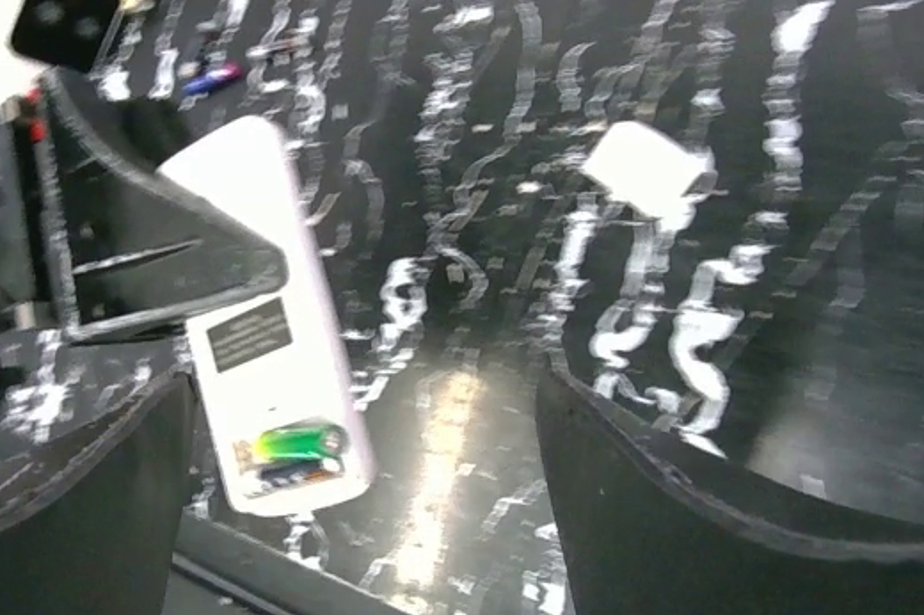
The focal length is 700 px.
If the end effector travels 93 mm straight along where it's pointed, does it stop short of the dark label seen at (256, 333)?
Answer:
No
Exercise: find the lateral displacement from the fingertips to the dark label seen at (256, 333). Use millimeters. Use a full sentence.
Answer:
Measured sideways from the fingers, the position of the dark label seen at (256, 333) is 38 mm left.
